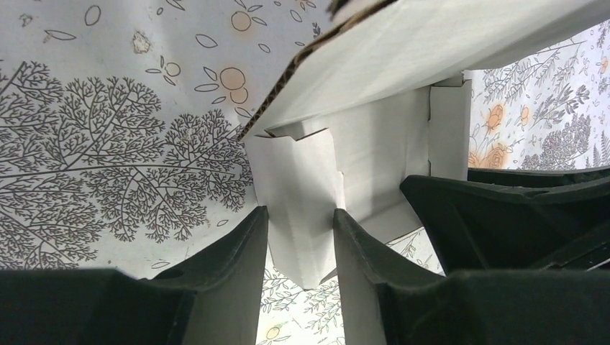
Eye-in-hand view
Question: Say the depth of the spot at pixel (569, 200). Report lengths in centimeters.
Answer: 11.9 cm.

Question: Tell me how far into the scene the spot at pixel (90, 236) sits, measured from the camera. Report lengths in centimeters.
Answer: 12.3 cm.

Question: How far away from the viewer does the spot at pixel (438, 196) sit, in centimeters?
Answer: 17.6 cm.

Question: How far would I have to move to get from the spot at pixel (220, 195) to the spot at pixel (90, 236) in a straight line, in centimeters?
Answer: 5.4 cm.

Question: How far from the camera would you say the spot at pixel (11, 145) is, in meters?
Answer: 0.104 m.

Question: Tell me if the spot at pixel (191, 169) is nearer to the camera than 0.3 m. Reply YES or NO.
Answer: YES.

